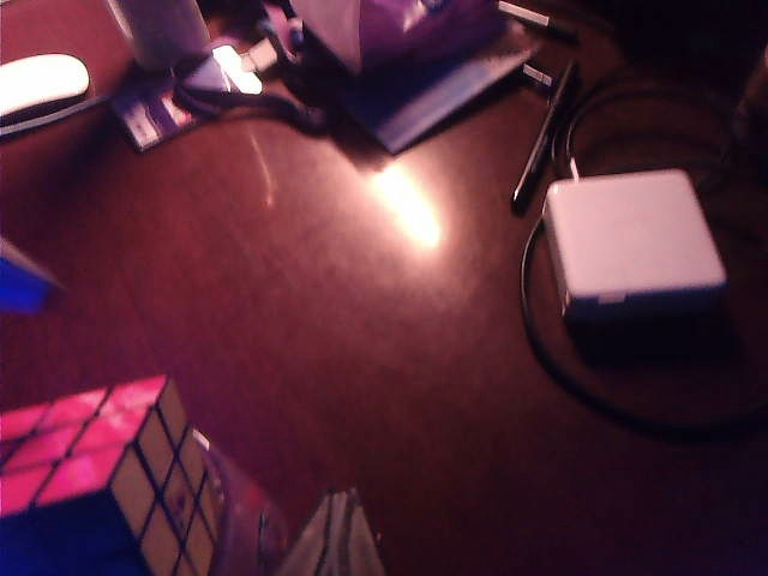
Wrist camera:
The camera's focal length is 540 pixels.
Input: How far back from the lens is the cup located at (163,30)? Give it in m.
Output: 0.421
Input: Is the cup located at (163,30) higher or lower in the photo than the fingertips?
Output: higher
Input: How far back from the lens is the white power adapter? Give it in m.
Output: 0.288
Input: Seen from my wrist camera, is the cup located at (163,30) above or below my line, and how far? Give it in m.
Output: up by 0.029
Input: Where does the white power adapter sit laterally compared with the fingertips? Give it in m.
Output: right by 0.132
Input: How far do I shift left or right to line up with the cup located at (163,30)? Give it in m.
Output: left by 0.173
